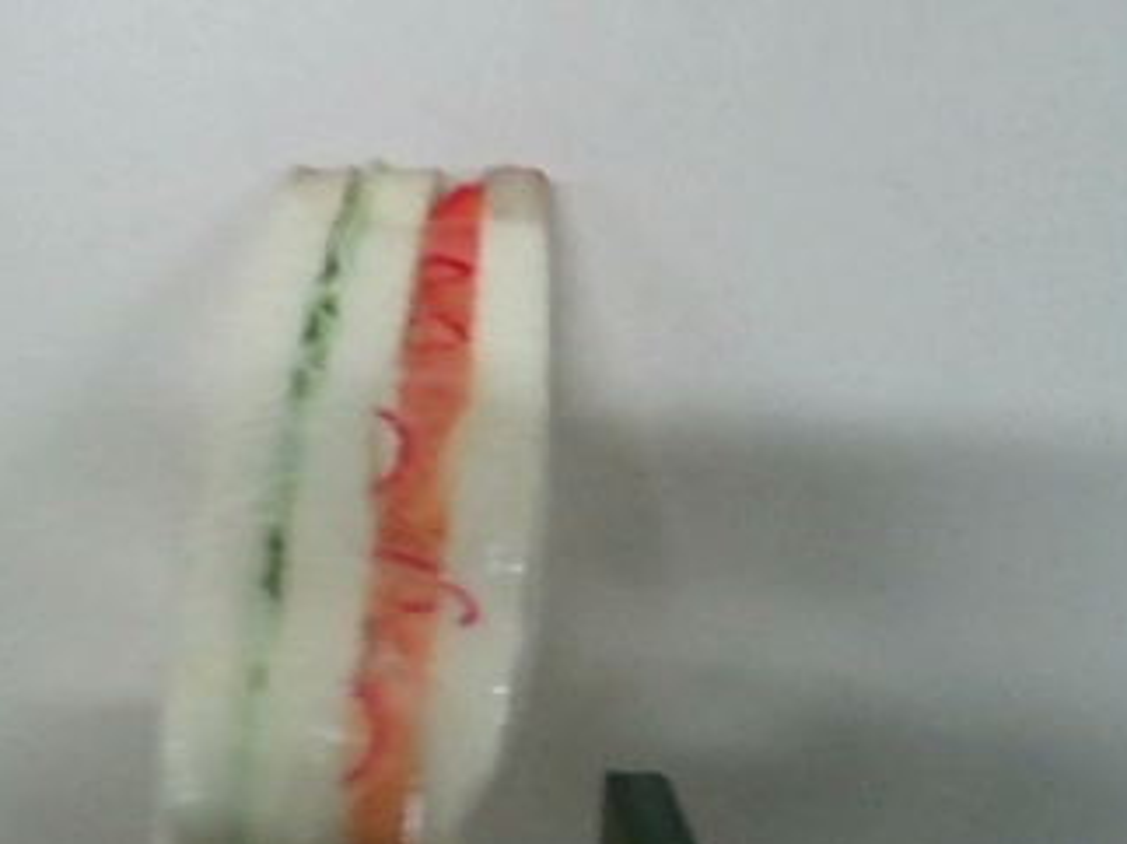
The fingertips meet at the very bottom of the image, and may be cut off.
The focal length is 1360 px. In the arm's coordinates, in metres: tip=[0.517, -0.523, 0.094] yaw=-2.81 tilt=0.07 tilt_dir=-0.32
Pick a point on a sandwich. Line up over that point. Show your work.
Sandwich: at (365, 572)
Going straight down, the gripper lands at: (294, 798)
Error right in the picture ≈ 0.008 m
Error up in the picture ≈ 0.023 m
Picture right, in the arm's axes = (cos(yaw), sin(yaw)) = (cos(-2.81), sin(-2.81)) = (-0.946, -0.326)
Picture up, in the arm's axes = (-sin(yaw), cos(yaw)) = (0.326, -0.946)
Move = error right × picture right + error up × picture up = 0.008 × (-0.946, -0.326) + 0.023 × (0.326, -0.946) = (0.000, -0.024) m
Goal = tip + move = (0.517, -0.523) + (0.000, -0.024) = (0.517, -0.547) m
Distance to move = √(0.000² + (-0.024)²) = 0.024 m
Lined up already (within 0.02 m)? 0.024 ≥ 0.02, so no
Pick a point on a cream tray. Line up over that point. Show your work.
Cream tray: at (1009, 222)
Going straight down, the gripper lands at: (294, 798)
Error right in the picture ≈ 0.118 m
Error up in the picture ≈ 0.068 m
Picture right, in the arm's axes = (cos(yaw), sin(yaw)) = (cos(-2.81), sin(-2.81)) = (-0.946, -0.326)
Picture up, in the arm's axes = (-sin(yaw), cos(yaw)) = (0.326, -0.946)
Move = error right × picture right + error up × picture up = 0.118 × (-0.946, -0.326) + 0.068 × (0.326, -0.946) = (-0.089, -0.103) m
Goal = tip + move = (0.517, -0.523) + (-0.089, -0.103) = (0.428, -0.626) m
Distance to move = √((-0.089)² + (-0.103)²) = 0.136 m
Lined up already (within 0.02 m)? 0.136 ≥ 0.02, so no
